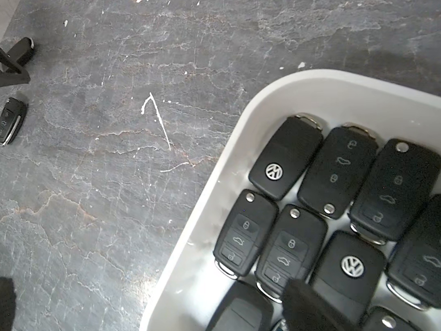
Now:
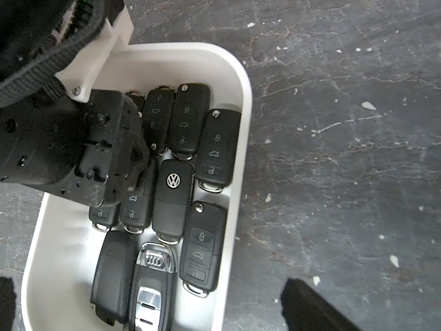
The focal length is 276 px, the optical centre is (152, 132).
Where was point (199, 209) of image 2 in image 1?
[388, 323]
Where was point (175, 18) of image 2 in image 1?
[392, 27]
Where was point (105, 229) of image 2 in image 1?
[232, 275]
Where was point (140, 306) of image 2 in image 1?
out of view
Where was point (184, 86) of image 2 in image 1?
[402, 144]
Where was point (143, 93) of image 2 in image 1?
[319, 124]
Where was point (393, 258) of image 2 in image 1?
out of view
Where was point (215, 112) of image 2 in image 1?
out of view
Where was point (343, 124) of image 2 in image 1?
out of view
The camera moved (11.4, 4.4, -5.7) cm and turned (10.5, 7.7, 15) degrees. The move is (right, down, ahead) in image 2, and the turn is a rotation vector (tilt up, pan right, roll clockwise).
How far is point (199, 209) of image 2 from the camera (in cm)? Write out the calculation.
In image 1: (388, 323)
Lens distortion: small, but non-square pixels can throw off triangulation
Depth ≈ 23.0 cm
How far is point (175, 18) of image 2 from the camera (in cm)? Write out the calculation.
In image 1: (392, 27)
Lens distortion: small, but non-square pixels can throw off triangulation
Depth ≈ 31.6 cm
